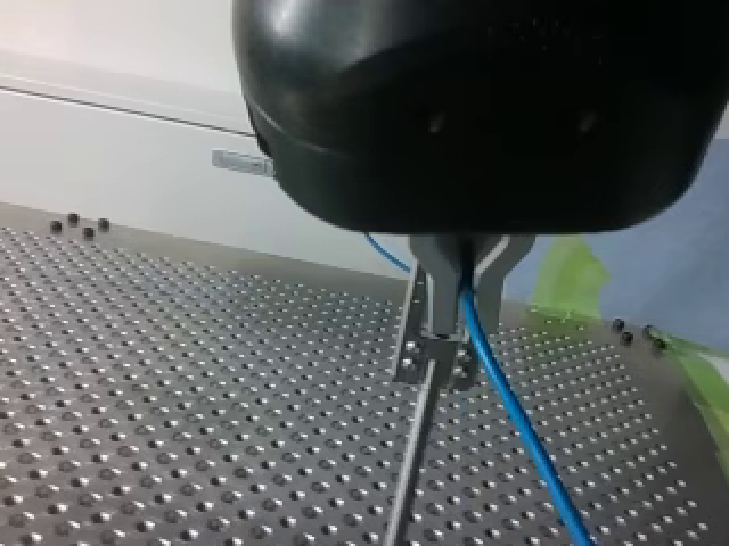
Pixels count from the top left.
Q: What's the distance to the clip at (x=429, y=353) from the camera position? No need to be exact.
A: The clip at (x=429, y=353) sits about 25cm away.
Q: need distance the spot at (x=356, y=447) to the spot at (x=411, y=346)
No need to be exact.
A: I'd say 16cm.
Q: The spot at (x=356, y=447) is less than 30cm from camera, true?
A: No
